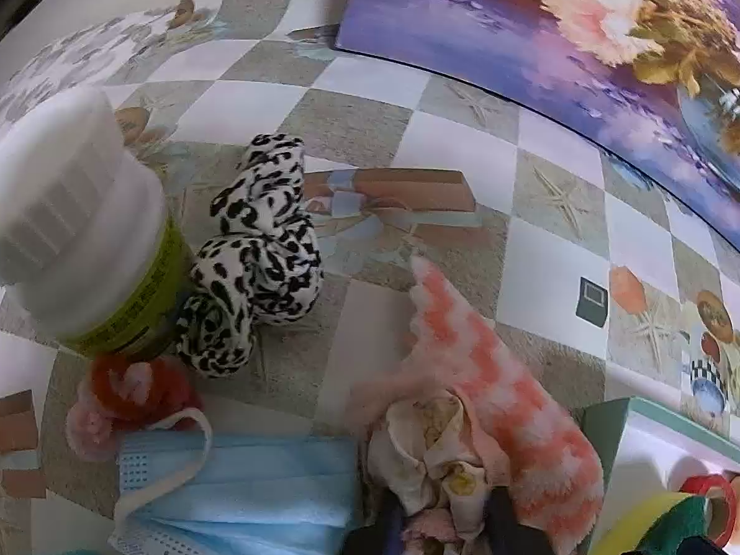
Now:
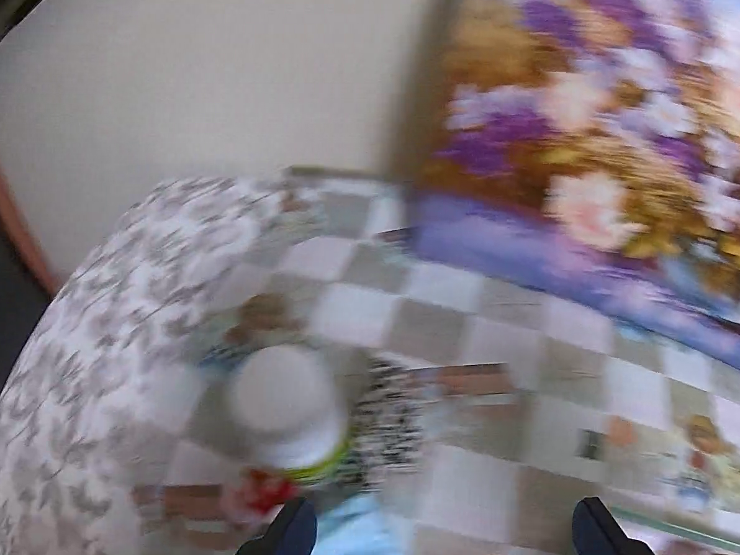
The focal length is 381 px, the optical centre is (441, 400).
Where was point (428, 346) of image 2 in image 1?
[343, 142]
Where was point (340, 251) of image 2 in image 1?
[235, 53]
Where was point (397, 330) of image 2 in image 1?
[299, 125]
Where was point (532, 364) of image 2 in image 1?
[504, 179]
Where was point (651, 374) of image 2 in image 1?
[656, 227]
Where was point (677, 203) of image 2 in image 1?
[708, 37]
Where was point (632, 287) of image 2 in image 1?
[636, 118]
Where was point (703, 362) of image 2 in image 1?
[705, 231]
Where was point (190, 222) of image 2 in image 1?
[62, 68]
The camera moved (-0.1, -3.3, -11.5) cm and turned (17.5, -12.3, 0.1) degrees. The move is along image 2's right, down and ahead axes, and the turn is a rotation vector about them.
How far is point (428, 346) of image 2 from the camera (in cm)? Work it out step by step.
Match in image 1: (343, 142)
Lens distortion: too large to triangulate
Depth by eye ≈ 31.6 cm
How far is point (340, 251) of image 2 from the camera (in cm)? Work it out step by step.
Match in image 1: (235, 53)
Lens distortion: too large to triangulate
Depth by eye ≈ 35.8 cm
